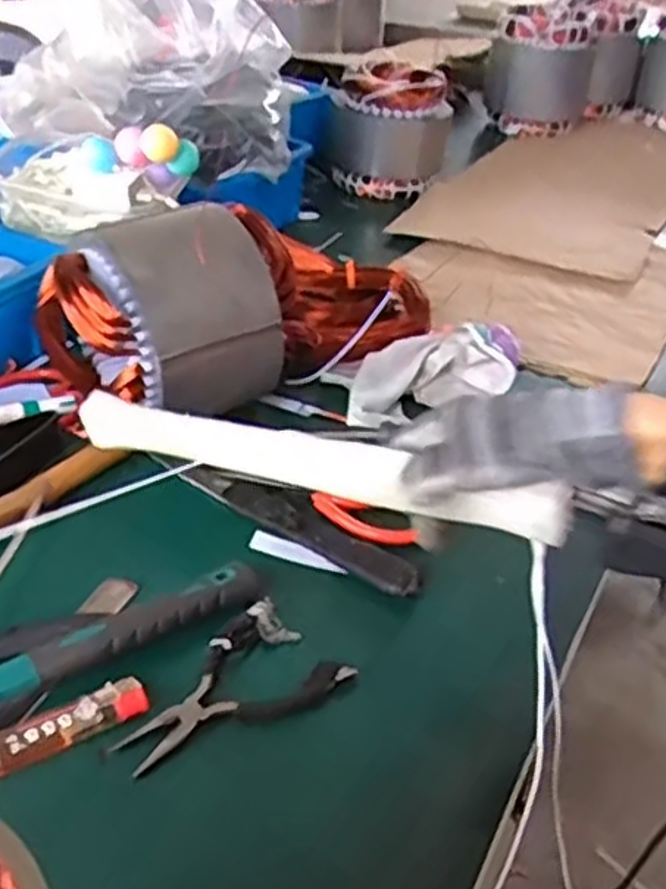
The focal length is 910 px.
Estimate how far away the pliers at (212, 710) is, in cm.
50.3
